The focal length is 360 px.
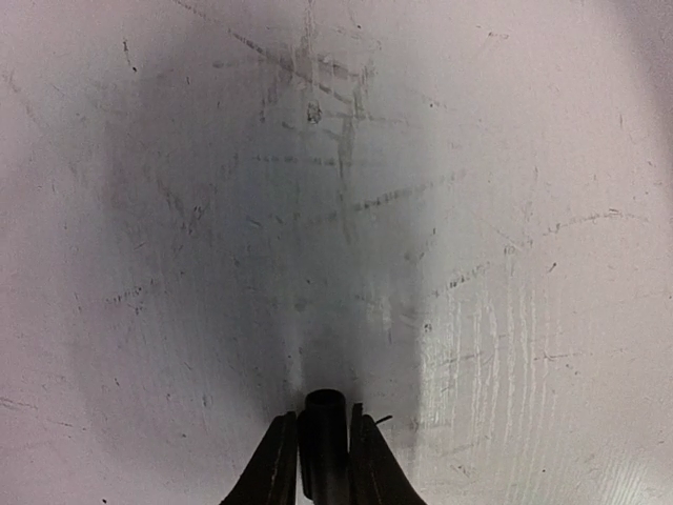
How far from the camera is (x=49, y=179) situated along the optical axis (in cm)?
8.5

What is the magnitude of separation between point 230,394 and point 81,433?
0.205ft

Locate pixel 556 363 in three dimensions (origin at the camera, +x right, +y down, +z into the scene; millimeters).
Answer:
(76, 39, 98)

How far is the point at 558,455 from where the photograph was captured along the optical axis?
10.2 centimetres

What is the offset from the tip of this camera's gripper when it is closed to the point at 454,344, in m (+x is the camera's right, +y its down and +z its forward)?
(0.036, -0.024, 0.001)

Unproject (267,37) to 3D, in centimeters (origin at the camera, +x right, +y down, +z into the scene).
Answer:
(-1.6, -5.7, 8.6)

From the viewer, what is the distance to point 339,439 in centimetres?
8.5

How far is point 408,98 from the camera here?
3.50 inches

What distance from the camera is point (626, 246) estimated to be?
0.10m

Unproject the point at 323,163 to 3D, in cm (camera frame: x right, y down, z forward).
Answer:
(-0.1, -2.1, 8.9)

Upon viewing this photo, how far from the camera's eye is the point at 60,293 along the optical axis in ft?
0.29

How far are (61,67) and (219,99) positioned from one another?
0.06m

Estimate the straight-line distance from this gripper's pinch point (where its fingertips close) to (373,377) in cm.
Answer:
2.0

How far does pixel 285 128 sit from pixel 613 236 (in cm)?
11.2

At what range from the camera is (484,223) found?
0.09 m

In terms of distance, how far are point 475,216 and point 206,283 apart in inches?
2.94

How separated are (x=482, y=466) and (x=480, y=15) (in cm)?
14.8

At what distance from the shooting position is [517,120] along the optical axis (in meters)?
0.09

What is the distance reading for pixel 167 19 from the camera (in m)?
0.08

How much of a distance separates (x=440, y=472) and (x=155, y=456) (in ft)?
0.31

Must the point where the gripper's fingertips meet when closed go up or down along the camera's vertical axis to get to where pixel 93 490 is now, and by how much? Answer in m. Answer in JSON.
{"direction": "down", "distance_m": 0.042}

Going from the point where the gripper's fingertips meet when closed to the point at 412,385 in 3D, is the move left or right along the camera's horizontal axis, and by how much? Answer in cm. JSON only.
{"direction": "right", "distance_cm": 2.4}
